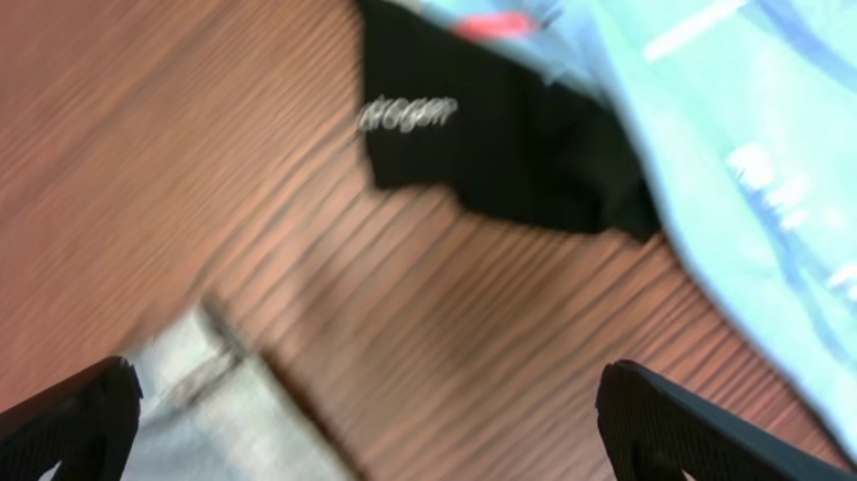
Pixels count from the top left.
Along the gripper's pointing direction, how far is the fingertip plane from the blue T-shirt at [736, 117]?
Around 126 millimeters forward.
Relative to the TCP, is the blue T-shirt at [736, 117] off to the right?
Yes.
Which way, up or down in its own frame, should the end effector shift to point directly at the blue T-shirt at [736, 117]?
Shift up.
